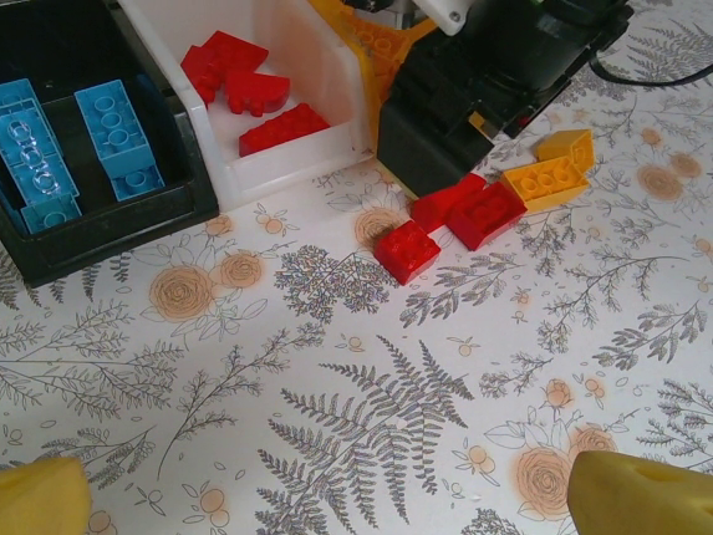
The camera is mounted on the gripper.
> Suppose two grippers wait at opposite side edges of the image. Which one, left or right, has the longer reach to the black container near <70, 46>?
Right.
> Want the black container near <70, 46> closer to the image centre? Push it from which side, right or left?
Left.
